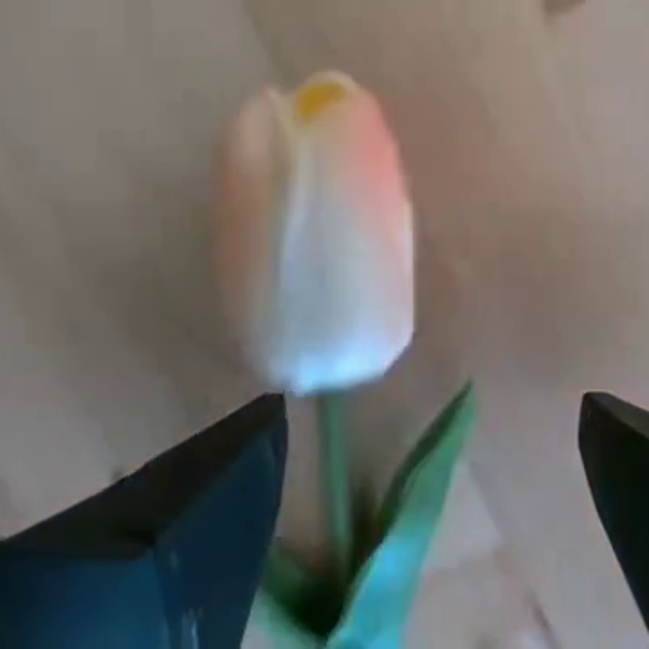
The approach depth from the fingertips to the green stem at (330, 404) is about 19 mm.
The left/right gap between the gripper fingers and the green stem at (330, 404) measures 22 mm to the left.
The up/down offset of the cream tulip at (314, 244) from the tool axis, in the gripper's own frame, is 33 mm up.
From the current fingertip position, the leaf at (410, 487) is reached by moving 4 mm to the left, 25 mm down and 13 mm forward.
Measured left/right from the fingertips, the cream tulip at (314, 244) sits 22 mm to the left.
